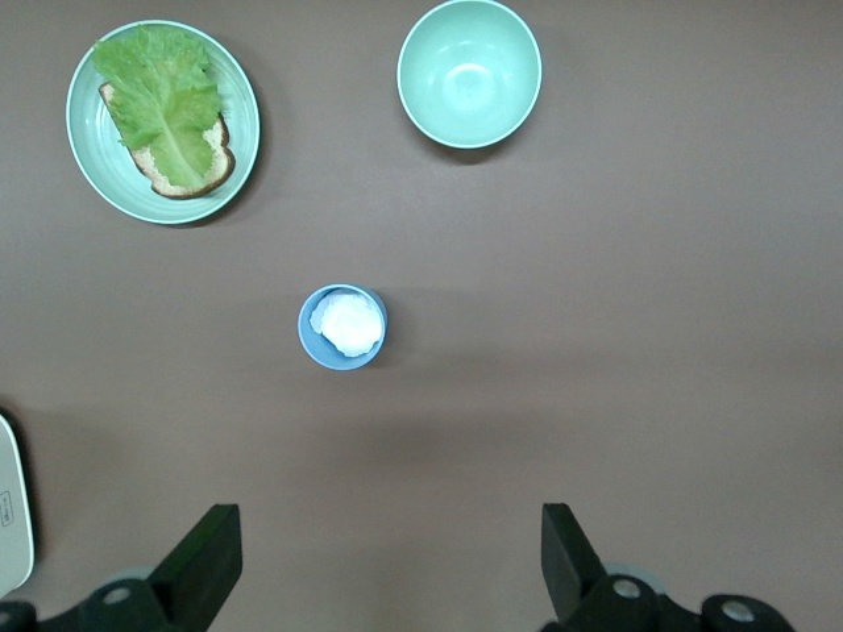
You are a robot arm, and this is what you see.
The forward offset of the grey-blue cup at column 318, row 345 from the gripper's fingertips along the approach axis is 13.8 in.
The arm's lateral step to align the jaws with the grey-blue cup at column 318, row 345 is 3.9 in left.
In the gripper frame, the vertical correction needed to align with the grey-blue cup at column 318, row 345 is 0.3 in up.
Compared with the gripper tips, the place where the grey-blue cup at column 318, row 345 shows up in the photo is higher.
